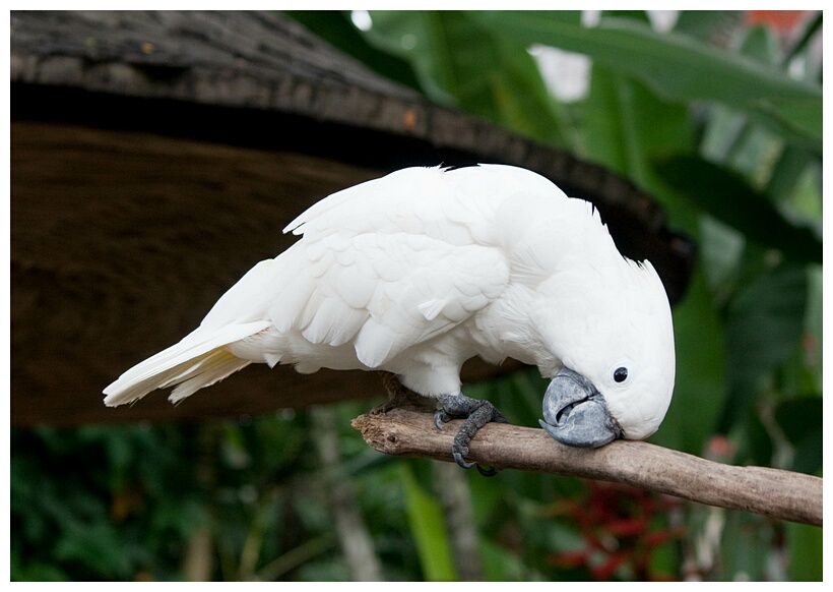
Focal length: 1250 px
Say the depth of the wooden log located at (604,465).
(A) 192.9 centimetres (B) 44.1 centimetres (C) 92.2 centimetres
C
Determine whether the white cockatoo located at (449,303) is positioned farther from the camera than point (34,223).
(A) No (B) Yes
A
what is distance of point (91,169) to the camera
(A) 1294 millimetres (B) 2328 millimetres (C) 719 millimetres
A
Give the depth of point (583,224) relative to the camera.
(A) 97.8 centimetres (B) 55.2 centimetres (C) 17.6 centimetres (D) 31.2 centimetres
A
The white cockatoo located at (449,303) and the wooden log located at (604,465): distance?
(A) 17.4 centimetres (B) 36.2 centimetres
A
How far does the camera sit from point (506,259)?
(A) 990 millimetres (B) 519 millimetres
A
